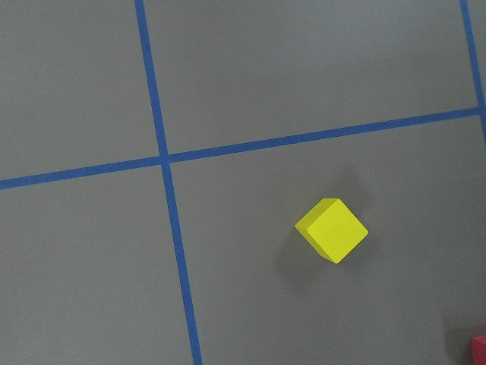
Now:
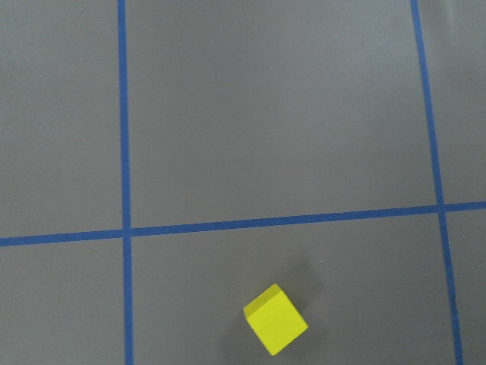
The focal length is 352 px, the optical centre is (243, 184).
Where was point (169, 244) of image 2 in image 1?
[211, 167]
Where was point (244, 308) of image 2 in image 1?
[297, 224]
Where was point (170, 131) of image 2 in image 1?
[198, 48]
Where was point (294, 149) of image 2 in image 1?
[331, 58]
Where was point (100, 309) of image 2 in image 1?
[147, 241]
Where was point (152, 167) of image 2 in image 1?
[183, 88]
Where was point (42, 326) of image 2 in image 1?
[87, 263]
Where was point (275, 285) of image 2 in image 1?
[325, 198]
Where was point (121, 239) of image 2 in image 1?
[159, 167]
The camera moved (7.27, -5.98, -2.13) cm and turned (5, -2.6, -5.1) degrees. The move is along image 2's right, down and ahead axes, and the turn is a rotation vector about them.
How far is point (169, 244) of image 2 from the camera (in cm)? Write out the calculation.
Same point in image 1: (211, 167)
Lens distortion: small
Corrected for the turn = (211, 167) rotated by (-5, 2.6, 5.1) degrees = (227, 196)
Shift in x = 227 - 169 = 58 px
Pixels from centre = 227 - 243 = -16 px
Depth = (focal length * move right - pixels from centre * move ahead) / shift = (352 * 7.27 - (-16) * (-2.13)) / 58 = (2559.04 - 34.08) / 58 = 2524.96 / 58 = 43.5 cm
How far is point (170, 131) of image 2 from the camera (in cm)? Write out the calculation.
Same point in image 1: (198, 48)
Lens distortion: small
Corrected for the turn = (198, 48) rotated by (-5, 2.6, 5.1) degrees = (226, 80)
Shift in x = 226 - 170 = 56 px
Pixels from centre = 226 - 243 = -17 px
Depth = (focal length * move right - pixels from centre * move ahead) / shift = (352 * 7.27 - (-17) * (-2.13)) / 56 = (2559.04 - 36.21) / 56 = 2522.83 / 56 = 45.1 cm
